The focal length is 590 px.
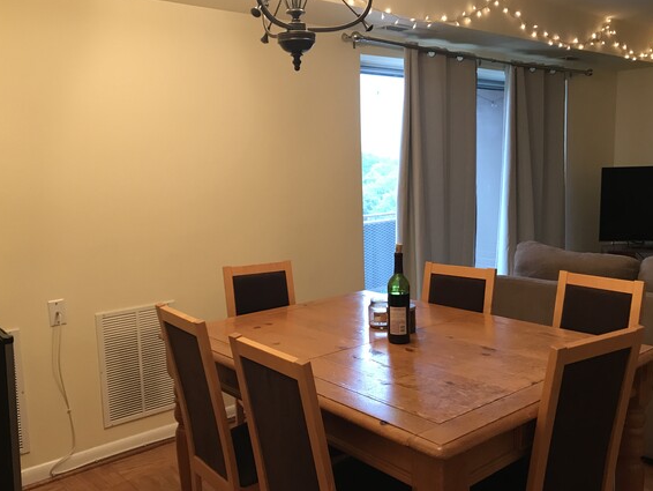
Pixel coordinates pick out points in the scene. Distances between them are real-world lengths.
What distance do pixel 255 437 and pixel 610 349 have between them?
96 cm

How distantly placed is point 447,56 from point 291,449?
3.50 m

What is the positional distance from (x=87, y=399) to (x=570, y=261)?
2520 mm

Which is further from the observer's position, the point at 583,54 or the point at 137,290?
the point at 583,54

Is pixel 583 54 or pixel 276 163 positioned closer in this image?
pixel 276 163

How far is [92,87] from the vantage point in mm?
2816

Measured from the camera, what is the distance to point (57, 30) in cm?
270

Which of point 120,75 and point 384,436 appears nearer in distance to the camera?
point 384,436

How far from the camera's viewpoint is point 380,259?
4.49m

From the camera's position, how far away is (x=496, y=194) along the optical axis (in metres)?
5.16

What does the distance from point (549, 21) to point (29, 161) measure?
12.3ft

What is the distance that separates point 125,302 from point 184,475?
40.8 inches

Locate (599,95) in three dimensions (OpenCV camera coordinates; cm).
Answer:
(264, -145, 581)

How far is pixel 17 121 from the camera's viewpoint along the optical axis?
2.62 meters

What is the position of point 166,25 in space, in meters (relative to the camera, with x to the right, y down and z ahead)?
(-0.81, -1.11, 3.02)

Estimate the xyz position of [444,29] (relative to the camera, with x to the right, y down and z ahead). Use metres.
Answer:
(0.77, -1.41, 3.93)

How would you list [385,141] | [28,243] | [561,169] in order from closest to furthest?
[28,243], [385,141], [561,169]

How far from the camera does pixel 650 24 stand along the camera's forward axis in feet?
17.4

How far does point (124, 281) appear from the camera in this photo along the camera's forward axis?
9.76 ft

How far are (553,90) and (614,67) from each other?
3.35 feet

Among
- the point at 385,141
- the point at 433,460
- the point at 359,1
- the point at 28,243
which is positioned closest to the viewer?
the point at 433,460

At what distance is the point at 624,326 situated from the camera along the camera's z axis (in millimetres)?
2103

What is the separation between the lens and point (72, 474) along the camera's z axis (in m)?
2.81
